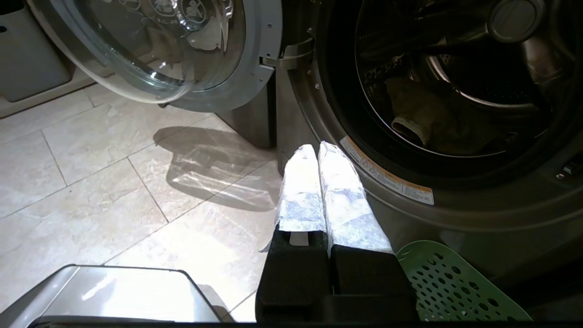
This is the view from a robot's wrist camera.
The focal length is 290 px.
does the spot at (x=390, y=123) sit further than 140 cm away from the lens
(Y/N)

N

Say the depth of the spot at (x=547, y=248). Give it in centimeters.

41.4 cm

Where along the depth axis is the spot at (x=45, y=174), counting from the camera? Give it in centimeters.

99.5 cm

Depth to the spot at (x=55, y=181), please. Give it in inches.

38.6 in

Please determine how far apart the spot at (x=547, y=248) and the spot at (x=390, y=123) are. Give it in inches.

14.0 in

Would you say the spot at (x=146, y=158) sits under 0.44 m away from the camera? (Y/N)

N

